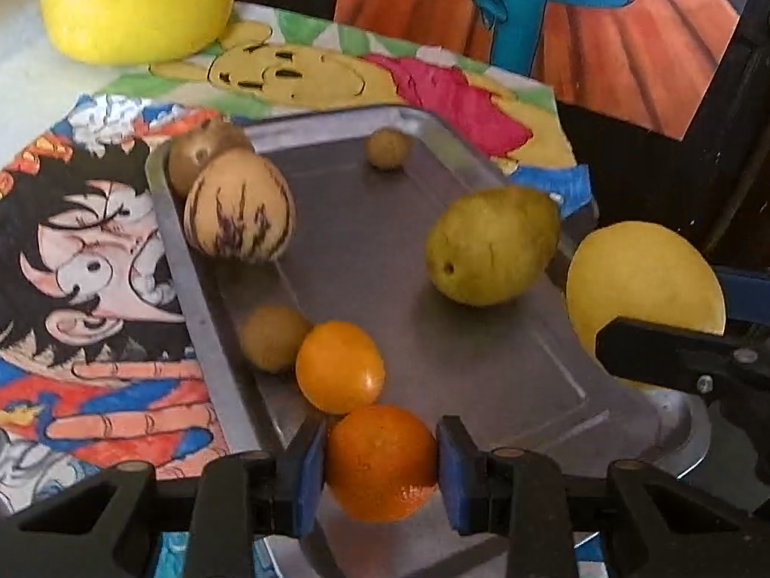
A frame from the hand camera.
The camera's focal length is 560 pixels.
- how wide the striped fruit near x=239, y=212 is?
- Approximately 50 mm.
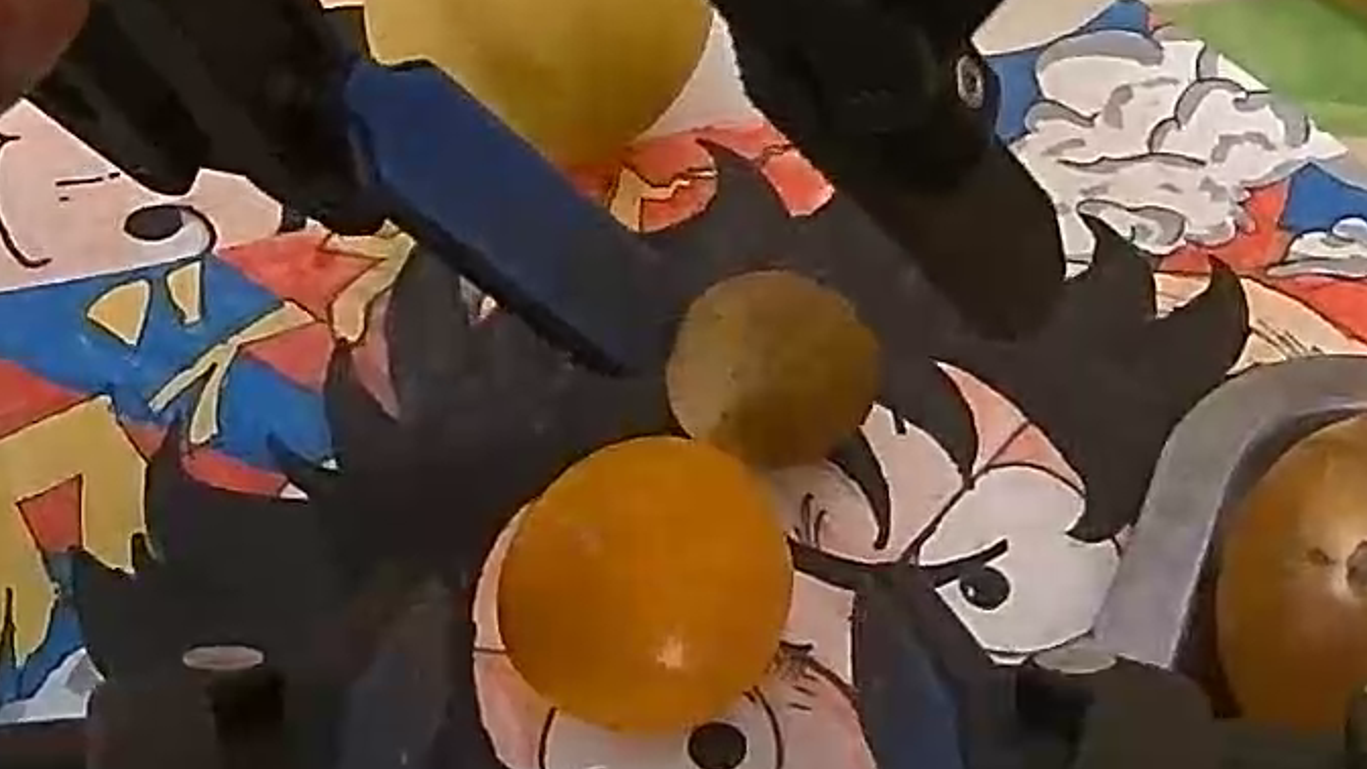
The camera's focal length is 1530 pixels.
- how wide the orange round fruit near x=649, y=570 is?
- Approximately 33 mm.
